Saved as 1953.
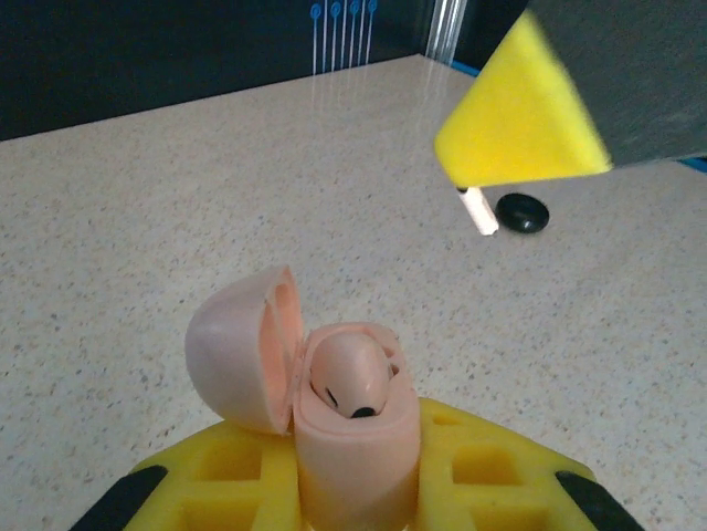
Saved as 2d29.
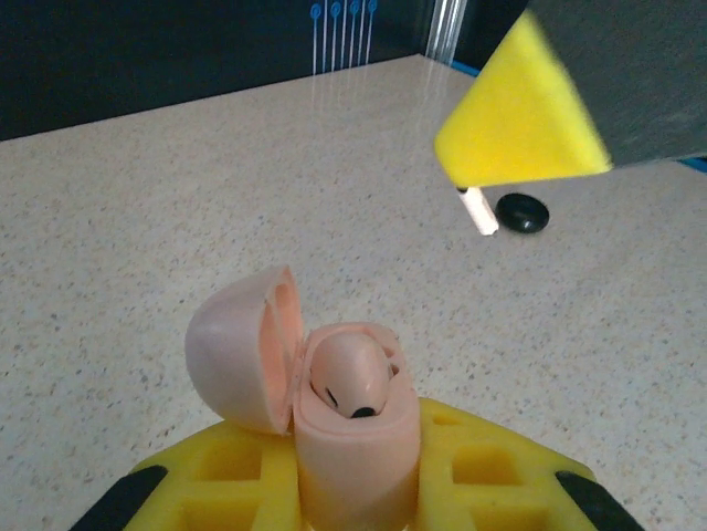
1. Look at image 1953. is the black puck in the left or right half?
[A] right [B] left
A
